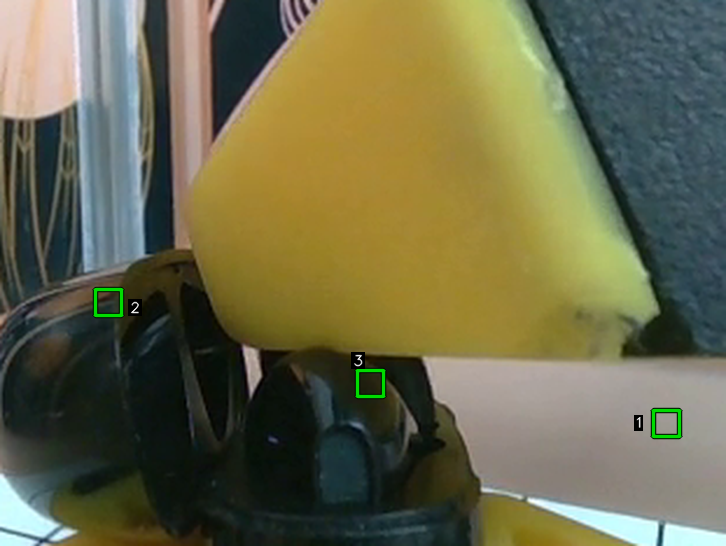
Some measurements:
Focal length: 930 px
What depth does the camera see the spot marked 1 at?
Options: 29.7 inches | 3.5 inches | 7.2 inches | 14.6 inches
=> 29.7 inches
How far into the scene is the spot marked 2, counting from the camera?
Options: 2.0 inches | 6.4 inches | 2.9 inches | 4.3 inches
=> 2.9 inches
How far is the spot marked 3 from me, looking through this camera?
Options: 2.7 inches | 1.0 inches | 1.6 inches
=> 2.7 inches
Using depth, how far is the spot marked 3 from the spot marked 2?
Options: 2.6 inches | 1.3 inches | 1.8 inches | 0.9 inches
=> 0.9 inches
